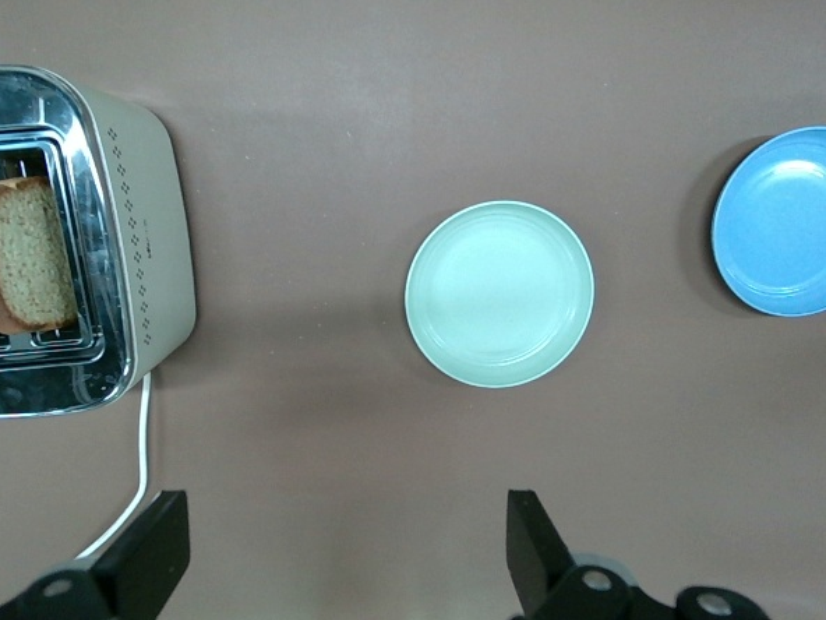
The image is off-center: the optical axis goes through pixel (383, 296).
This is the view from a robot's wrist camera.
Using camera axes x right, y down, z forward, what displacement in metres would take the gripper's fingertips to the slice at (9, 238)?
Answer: (-0.236, -0.101, 0.187)
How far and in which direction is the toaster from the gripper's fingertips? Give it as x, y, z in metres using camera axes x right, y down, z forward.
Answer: (-0.241, -0.179, 0.195)
